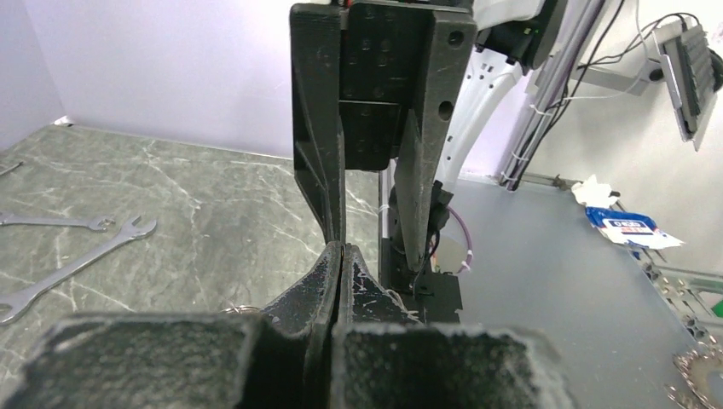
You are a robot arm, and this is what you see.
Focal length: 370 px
> What depth does the camera see the spot at pixel [124, 27] at (m)? Return JSON.
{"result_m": 0.698}
> What depth does the camera see the spot at pixel [608, 160] at (m)? Return JSON.
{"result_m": 1.038}
> What depth does the camera see the spot at pixel [312, 90] at (m)? Return JSON.
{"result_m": 0.170}
> What depth does the camera see the spot at pixel [442, 68] at (m)? Return JSON.
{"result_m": 0.174}
> What depth does the camera see the spot at pixel [282, 48] at (m)? Return JSON.
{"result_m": 0.714}
> What depth does the camera see the spot at pixel [242, 211] at (m)? Return JSON.
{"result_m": 0.646}
